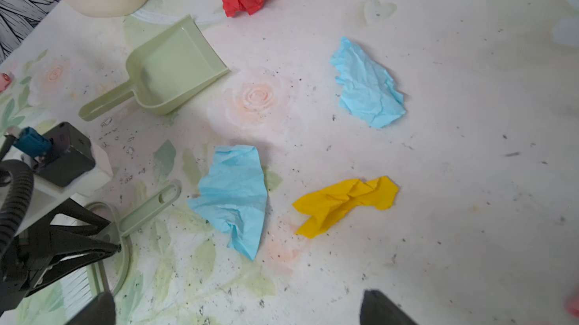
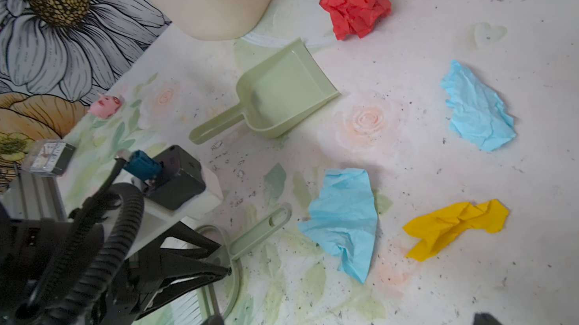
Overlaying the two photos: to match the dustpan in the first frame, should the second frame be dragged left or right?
Left.

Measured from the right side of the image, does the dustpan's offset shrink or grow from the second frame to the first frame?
Grow.

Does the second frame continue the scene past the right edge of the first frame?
No.

